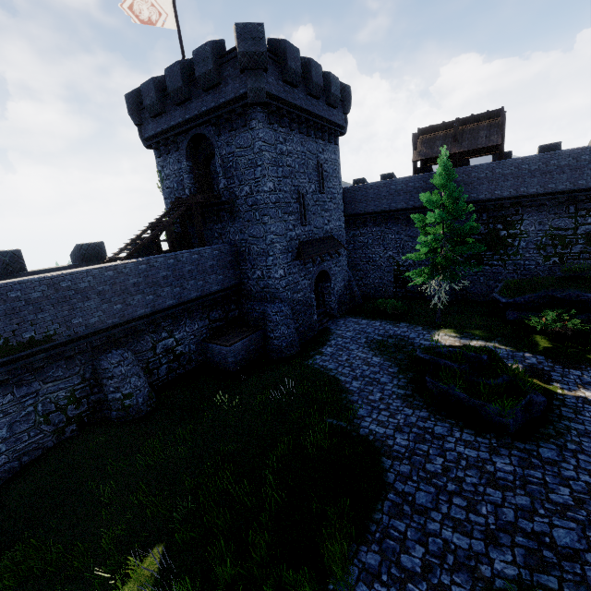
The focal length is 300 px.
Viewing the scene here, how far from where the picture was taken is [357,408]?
11.5 metres

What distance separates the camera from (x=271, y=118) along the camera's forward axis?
16.1 metres

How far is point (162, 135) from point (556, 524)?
24.8 meters

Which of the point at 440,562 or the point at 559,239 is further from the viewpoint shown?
the point at 559,239

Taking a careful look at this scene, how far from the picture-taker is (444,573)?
20.4 feet

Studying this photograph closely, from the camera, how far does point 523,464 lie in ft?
26.8

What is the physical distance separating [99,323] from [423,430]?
43.7ft

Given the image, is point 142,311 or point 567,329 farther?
point 567,329

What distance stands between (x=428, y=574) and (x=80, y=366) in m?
13.7

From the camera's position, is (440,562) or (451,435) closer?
(440,562)

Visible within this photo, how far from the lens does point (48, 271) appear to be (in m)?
14.2

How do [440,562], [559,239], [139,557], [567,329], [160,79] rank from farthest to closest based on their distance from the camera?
[559,239], [160,79], [567,329], [139,557], [440,562]

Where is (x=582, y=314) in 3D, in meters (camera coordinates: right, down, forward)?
(15.71, 1.04, 16.19)

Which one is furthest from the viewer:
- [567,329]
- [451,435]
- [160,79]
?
[160,79]

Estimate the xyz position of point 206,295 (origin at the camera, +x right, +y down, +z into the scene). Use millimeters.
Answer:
(-5127, -27, 17000)

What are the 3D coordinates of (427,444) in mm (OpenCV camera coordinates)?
(4237, 4802, 9516)

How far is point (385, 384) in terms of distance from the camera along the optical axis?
1339 centimetres

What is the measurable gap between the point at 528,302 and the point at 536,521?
15.1 meters

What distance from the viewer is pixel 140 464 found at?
10.6 meters

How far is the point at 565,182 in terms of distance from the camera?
19547 millimetres

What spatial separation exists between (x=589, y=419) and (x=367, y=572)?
9.13 m

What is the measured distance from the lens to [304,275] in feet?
65.1

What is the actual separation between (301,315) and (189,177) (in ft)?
38.4
